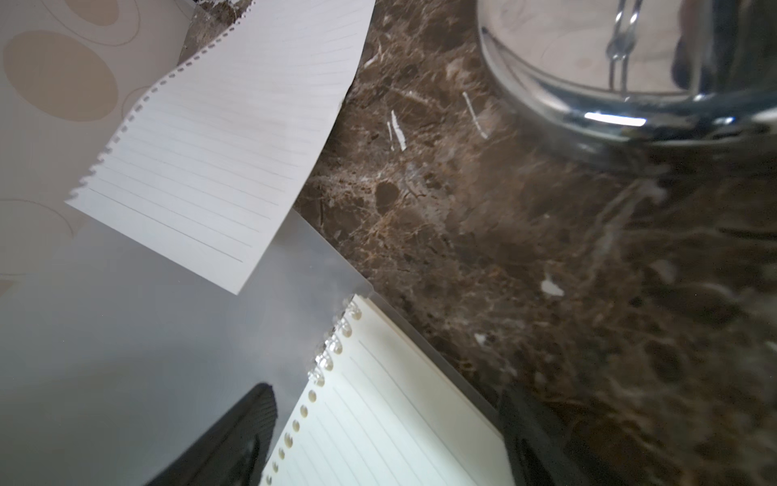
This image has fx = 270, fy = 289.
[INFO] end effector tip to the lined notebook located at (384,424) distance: 1.2 in.
